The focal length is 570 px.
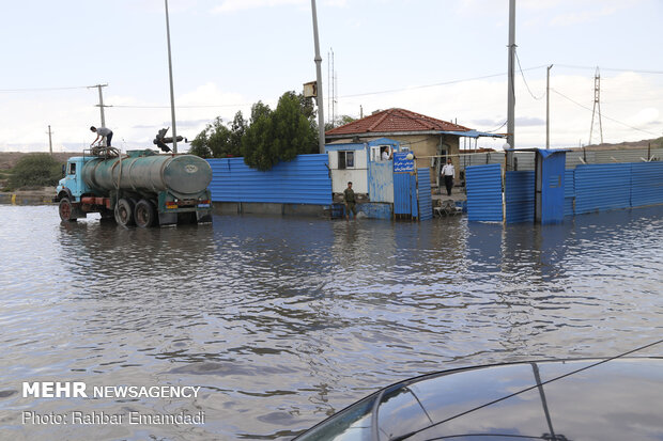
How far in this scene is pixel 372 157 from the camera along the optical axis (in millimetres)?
22625

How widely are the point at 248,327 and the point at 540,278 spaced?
17.4 ft

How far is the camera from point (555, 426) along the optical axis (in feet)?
5.52

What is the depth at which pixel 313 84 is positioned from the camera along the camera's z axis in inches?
922

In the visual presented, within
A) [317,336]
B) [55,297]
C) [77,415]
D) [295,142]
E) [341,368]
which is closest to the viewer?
[77,415]

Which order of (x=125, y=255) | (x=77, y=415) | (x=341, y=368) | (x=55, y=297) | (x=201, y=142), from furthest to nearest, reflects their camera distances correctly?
(x=201, y=142)
(x=125, y=255)
(x=55, y=297)
(x=341, y=368)
(x=77, y=415)

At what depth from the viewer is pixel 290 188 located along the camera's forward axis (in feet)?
85.3

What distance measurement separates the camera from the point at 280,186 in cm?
2648

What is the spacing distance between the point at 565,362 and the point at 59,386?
4824 mm

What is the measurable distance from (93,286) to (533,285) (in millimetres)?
7507

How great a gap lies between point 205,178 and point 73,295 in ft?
40.9

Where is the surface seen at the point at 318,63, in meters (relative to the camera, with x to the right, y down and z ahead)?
(-0.55, -6.42, 23.33)

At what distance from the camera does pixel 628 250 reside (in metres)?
12.6

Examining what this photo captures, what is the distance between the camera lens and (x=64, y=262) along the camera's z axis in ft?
43.1

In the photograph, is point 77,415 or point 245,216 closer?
point 77,415

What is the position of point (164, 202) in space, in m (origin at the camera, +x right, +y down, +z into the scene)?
(-6.02, -0.65, 20.55)

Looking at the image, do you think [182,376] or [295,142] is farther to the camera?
[295,142]

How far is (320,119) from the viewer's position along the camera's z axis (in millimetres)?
23391

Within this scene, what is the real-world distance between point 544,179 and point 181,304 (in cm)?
1363

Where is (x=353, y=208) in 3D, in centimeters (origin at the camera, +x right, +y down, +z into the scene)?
(84, -45, 2200)

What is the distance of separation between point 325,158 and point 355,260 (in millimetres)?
12521

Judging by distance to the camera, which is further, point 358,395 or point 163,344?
point 163,344

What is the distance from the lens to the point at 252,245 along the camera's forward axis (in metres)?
15.4
